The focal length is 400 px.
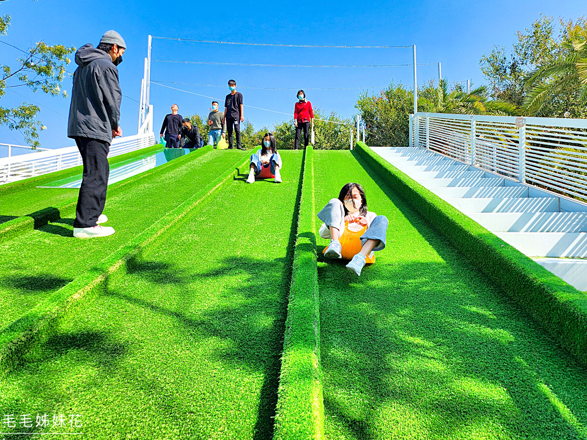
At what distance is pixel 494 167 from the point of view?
9203 millimetres

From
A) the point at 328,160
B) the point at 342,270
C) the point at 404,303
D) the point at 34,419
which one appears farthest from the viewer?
the point at 328,160

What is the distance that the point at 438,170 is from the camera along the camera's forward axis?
1082cm

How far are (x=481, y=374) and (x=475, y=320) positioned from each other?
2.45 feet

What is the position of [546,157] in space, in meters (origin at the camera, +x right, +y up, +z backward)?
(4.68, 1.16, -7.19)

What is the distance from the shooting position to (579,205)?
6127 millimetres

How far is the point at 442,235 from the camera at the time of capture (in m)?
5.19

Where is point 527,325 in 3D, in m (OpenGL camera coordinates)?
(1.81, -0.81, -3.00)

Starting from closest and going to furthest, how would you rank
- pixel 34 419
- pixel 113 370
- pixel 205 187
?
1. pixel 34 419
2. pixel 113 370
3. pixel 205 187

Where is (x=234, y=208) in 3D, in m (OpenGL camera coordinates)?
(-0.97, 0.20, -6.58)

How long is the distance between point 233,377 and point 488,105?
21187 millimetres

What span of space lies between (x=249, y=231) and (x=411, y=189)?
10.2ft

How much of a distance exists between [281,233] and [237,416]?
339cm

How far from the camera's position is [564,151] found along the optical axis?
6760 millimetres

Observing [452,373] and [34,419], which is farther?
[452,373]

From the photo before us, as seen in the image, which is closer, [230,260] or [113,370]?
[113,370]

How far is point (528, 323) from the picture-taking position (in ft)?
9.92

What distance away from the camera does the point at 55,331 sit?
108 inches

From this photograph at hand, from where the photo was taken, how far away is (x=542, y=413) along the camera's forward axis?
207cm

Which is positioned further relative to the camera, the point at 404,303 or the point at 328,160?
the point at 328,160

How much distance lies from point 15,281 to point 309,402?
313 cm

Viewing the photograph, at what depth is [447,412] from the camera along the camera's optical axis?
2.08m

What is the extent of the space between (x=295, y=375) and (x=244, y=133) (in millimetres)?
59390
